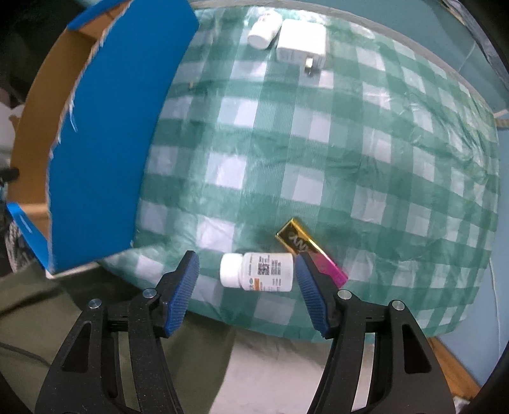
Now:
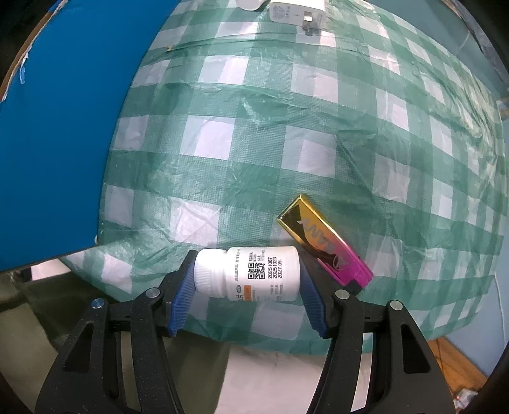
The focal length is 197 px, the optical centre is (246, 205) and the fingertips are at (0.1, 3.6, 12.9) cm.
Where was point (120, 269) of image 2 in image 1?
[152, 267]
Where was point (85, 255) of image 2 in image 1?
[119, 255]
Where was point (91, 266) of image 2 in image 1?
[124, 264]
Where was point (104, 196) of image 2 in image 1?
[140, 209]
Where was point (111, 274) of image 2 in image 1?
[144, 271]
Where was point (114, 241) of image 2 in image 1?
[148, 245]
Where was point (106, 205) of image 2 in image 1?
[141, 216]
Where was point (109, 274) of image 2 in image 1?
[142, 271]
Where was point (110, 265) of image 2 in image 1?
[144, 264]
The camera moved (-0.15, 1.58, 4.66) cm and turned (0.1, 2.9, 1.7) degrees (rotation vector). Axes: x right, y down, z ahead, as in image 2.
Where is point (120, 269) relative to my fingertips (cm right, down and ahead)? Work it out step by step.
Same point in image 1: (152, 267)
Lens distortion: too large to triangulate
Depth by eye ~ 13.4 cm
Right of the camera ~ -10.7 cm
Down from the camera ~ 5.4 cm
From the fingertips = (right, down, depth) - fingertips = (-10.7, 5.4, 13.4) - (0.1, 3.6, 12.9) = (-10.8, 1.8, 0.5) cm
Between the fingers? no
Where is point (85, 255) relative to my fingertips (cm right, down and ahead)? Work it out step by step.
Same point in image 1: (119, 255)
Lens distortion: too large to triangulate
Depth by eye ~ 13.8 cm
Right of the camera ~ -15.7 cm
Down from the camera ~ 4.8 cm
From the fingertips = (right, down, depth) - fingertips = (-15.7, 4.8, 13.8) - (0.1, 3.6, 12.9) = (-15.8, 1.2, 0.9) cm
Between the fingers? no
